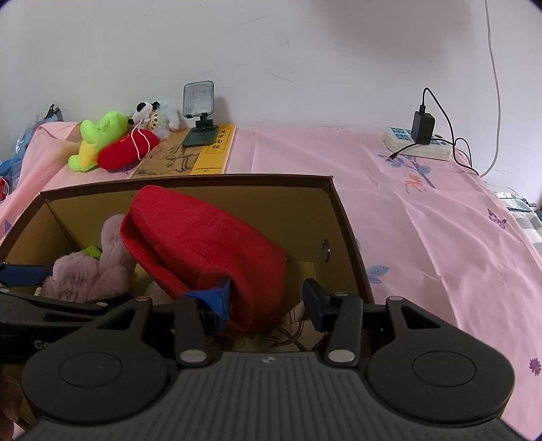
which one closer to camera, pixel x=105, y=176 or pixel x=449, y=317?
Pixel x=449, y=317
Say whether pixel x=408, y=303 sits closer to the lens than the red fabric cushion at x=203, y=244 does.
Yes
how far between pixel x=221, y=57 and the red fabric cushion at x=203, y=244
0.492 m
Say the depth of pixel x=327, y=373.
0.055 m
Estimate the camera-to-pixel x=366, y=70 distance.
0.478 m
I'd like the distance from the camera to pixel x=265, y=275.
0.181 m
